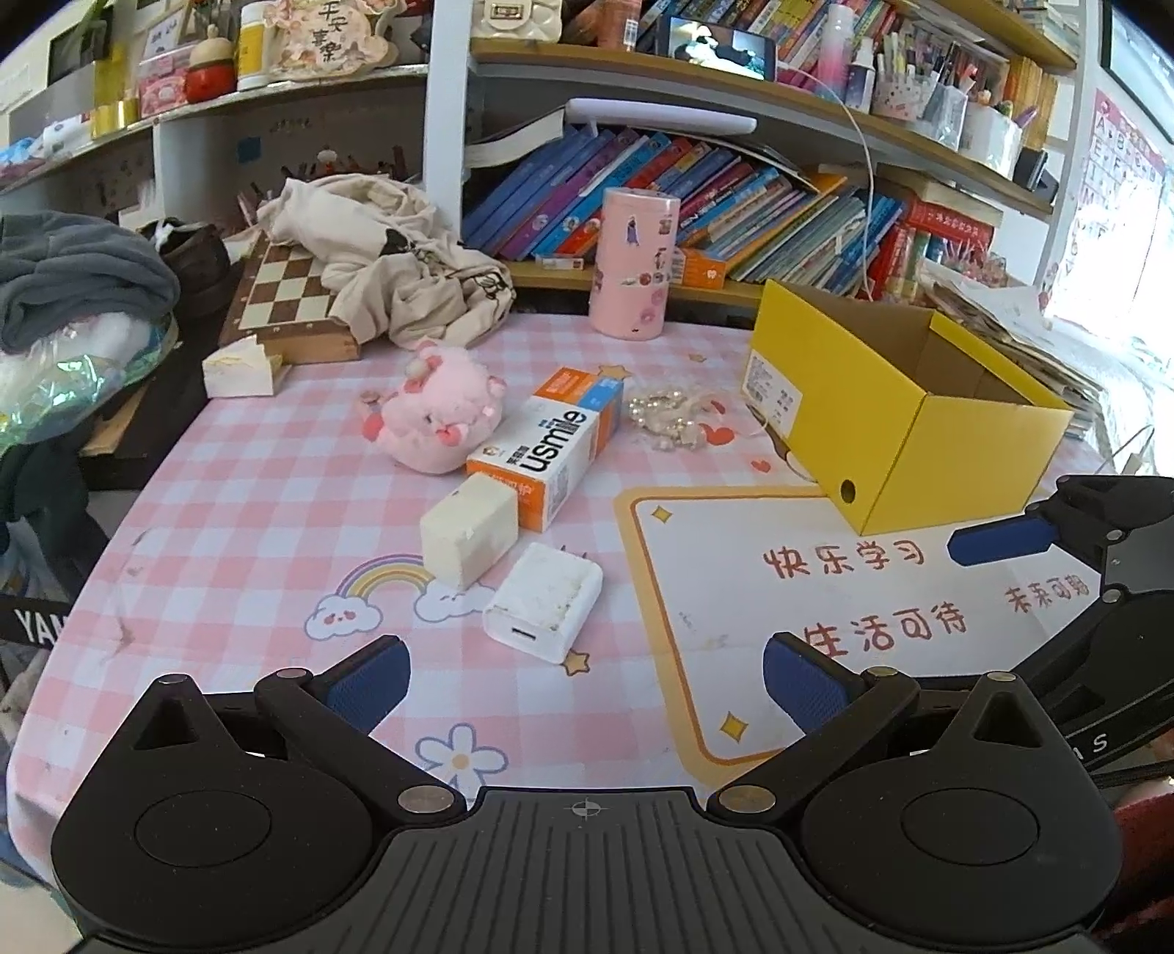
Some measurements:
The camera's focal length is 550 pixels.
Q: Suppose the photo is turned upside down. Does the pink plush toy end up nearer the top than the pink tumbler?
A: Yes.
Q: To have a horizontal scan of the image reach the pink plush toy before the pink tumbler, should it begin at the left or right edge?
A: Left.
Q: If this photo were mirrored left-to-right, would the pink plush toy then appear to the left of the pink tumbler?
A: No.
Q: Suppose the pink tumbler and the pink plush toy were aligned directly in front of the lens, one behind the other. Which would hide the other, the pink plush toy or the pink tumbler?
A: The pink plush toy.
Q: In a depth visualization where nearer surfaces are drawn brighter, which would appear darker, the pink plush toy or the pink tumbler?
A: The pink tumbler.
